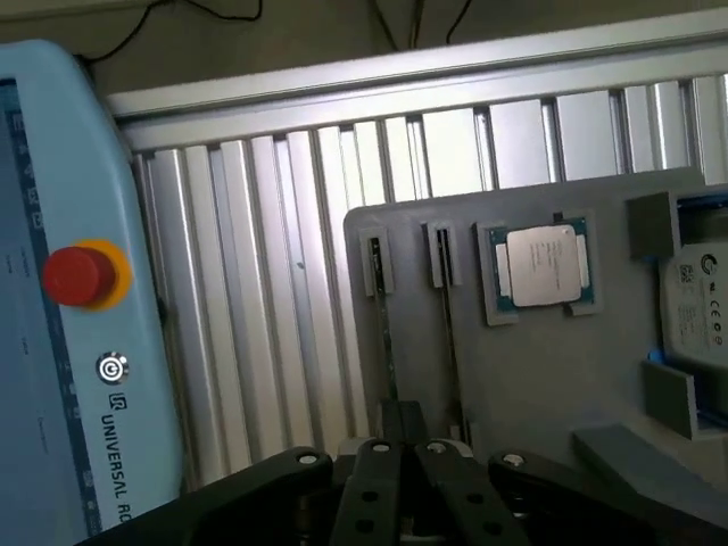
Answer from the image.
Prompt: depth of the ribbed aluminium table at pixel (x=263, y=284)
Round it. Say it as you would aloud.
Response: twenty-seven centimetres

Prompt: If you stretched a string from the ribbed aluminium table at pixel (x=263, y=284) straight to the hard drive at pixel (x=695, y=306), how long would it be? Round it. Say it as you would aloud.
Response: twenty-three centimetres

Prompt: how far is the processor chip at pixel (x=544, y=263) from the grey holder tray at pixel (x=512, y=375) in real life
Round it. Say it as you would aloud.
Response: seven centimetres

Prompt: Who's closer to the camera, the hard drive at pixel (x=695, y=306) or the grey holder tray at pixel (x=512, y=375)?
Response: the hard drive

Prompt: I'd like to know the distance between the spot at pixel (x=422, y=150) and the blue teach pendant at pixel (x=68, y=375). Round it. Say it as you would aloud.
Response: twenty-three centimetres

Prompt: Depth reading at the spot at pixel (x=422, y=150)? Round it. Say it as you would aloud.
Response: twenty-six centimetres

Prompt: how far away is the blue teach pendant at pixel (x=68, y=375) from the camera in this shot
Round it. Say it as you would aloud.
Response: twenty-three centimetres

Prompt: Estimate the distance from the camera to the processor chip at pixel (x=544, y=263). Round it. Say it as you would aloud.
Response: twenty-four centimetres

